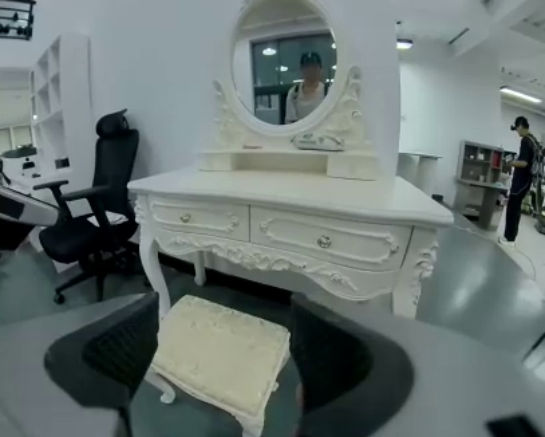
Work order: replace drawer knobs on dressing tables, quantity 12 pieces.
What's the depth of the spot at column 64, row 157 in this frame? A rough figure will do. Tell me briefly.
The spot at column 64, row 157 sits about 1252 mm away.
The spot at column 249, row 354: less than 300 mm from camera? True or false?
False
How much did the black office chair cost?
Can't tell from the photo.
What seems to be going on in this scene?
No clear task is under way yet; the gripper is just facing a piece of furniture with its jaws open.
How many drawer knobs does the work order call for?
12 pieces
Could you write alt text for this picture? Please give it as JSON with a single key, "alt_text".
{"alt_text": "An ornate white vanity table with an oval mirror and a matching padded stool, seen from behind a gripper's dark jaws, with a black office chair to the left."}
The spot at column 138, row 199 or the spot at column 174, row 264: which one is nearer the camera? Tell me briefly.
The spot at column 138, row 199 is closer to the camera.
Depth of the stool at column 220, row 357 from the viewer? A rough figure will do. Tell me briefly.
437 mm or so.
